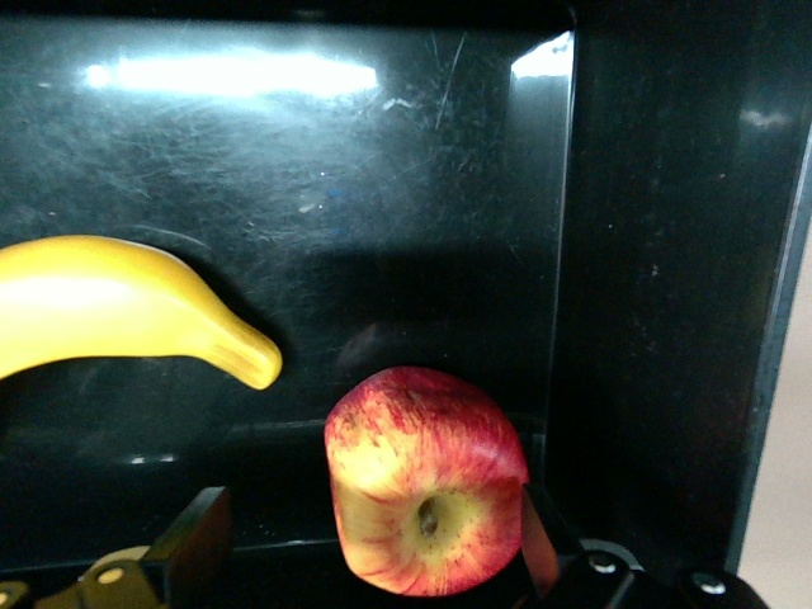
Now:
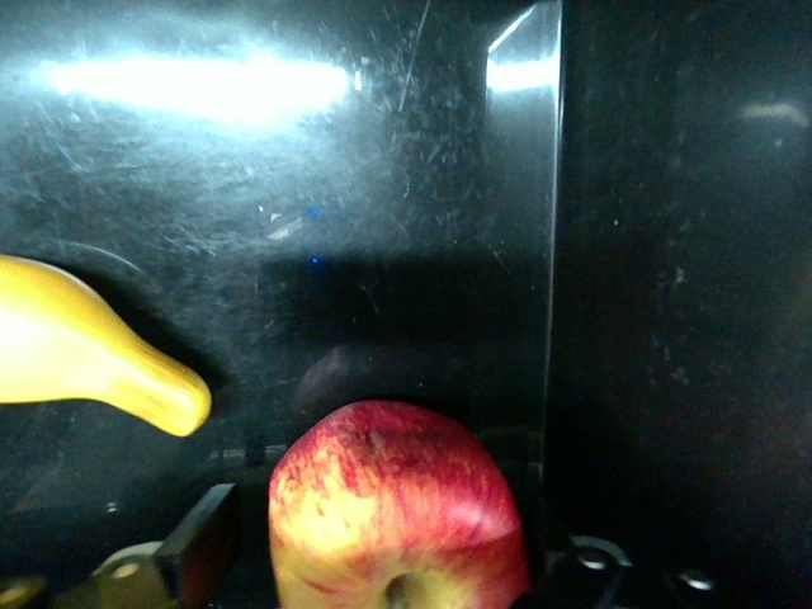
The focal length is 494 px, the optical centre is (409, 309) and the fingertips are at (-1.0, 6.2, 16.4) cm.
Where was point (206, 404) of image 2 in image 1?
[278, 363]
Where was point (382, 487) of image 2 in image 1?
[423, 427]
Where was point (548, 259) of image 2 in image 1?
[556, 253]
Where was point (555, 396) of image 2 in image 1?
[557, 368]
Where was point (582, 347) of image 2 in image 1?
[585, 326]
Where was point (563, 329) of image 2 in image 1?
[566, 311]
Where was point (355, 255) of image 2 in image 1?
[395, 246]
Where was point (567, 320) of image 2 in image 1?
[569, 304]
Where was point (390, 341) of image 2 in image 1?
[421, 319]
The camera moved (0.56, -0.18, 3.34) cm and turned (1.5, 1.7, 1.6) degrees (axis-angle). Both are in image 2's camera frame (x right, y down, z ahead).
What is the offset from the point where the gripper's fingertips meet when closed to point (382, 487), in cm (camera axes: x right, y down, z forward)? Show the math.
In image 1: (423, 427)
Lens distortion: small
With the camera's turn undone = (423, 427) rotated by (-1.5, -1.7, -1.6) degrees = (412, 440)
Parallax in y = 440 - 487 = -47 px
Pixels from centre = 440 - 309 = 131 px
Depth = (focal length * move down - pixels from centre * move ahead) / parallax = (494 * (-0.18) - 131 * 3.34) / (-47) = (-88.92 - 437.54) / (-47) = -526.46 / (-47) = 11.2 cm
Right of the camera = (x - centre x) * depth / focal length = (382 - 409) * 11.2 / 494 = -0.6 cm
Down from the camera = (y - centre y) * depth / focal length = (487 - 309) * 11.2 / 494 = 4.0 cm
Offset = (right, down, depth) - fingertips = (-0.6, 4.0, 11.2) - (-1.0, 6.2, 16.4) = (0.4, -2.2, -5.2) cm
Would the fingertips close on that exact spot? no
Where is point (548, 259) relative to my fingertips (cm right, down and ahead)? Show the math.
In image 1: (556, 253)
Lens distortion: small
With the camera's turn undone = (556, 253) rotated by (-1.5, -1.7, -1.6) degrees = (538, 263)
Parallax in x = 538 - 548 = -10 px
Pixels from centre = 538 - 409 = 129 px
Depth = (focal length * move right - pixels from centre * move ahead) / parallax = (494 * 0.56 - 129 * 3.34) / (-10) = (276.64 - 430.86) / (-10) = -154.22 / (-10) = 15.4 cm
Right of the camera = (x - centre x) * depth / focal length = (548 - 409) * 15.4 / 494 = 4.3 cm
Down from the camera = (y - centre y) * depth / focal length = (259 - 309) * 15.4 / 494 = -1.6 cm
Offset = (right, down, depth) - fingertips = (4.3, -1.6, 15.4) - (-1.0, 6.2, 16.4) = (5.3, -7.8, -1.0) cm
Would the fingertips close on that exact spot? no
